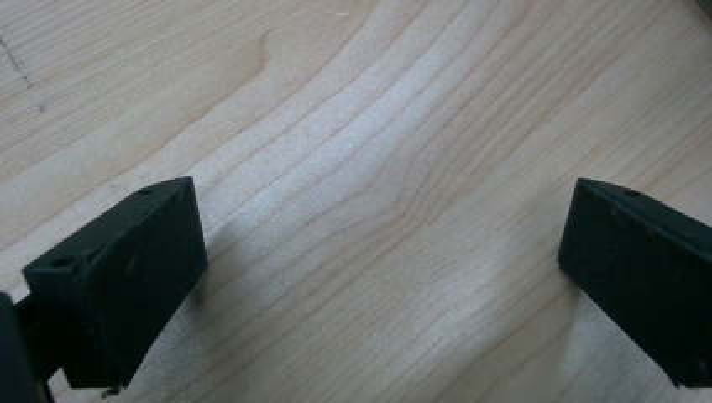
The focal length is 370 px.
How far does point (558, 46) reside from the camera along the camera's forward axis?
123mm

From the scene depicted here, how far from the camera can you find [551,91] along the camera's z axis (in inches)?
4.57

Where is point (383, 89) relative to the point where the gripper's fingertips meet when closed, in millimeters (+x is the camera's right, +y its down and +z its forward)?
(-1, -37, 4)

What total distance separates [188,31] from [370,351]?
0.388 feet

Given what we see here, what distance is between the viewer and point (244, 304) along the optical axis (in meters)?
0.09

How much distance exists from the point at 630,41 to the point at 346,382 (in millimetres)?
143

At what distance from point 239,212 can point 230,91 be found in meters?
0.04

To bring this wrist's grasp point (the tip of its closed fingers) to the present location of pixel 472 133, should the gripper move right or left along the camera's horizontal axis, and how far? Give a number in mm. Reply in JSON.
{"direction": "right", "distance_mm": 25}

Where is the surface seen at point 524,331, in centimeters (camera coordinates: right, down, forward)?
(4.1, 3.2, 8.8)

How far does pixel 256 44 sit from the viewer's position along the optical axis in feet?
0.40

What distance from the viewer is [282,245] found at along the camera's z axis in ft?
0.32

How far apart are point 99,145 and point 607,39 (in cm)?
16.8

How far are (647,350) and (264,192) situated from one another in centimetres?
9.1

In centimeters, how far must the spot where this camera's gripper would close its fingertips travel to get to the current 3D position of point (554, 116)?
5.9

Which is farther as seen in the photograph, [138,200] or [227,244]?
[227,244]

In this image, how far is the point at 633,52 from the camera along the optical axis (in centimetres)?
12.3

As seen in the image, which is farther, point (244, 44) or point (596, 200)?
point (244, 44)

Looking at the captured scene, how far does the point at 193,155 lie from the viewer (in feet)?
0.35

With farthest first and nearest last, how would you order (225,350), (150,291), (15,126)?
(15,126) > (225,350) > (150,291)

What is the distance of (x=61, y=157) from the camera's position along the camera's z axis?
105 mm

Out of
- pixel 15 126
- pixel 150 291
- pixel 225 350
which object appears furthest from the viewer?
pixel 15 126

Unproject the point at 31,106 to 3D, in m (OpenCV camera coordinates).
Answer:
(-0.101, -0.029, 0.112)

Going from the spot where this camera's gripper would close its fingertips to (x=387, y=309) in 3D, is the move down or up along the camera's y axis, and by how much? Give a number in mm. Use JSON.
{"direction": "down", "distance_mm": 25}

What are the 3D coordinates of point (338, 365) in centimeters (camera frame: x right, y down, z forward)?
(-0.4, 3.8, 8.5)

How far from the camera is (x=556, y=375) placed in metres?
0.09

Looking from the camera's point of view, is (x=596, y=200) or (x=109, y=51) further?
(x=109, y=51)
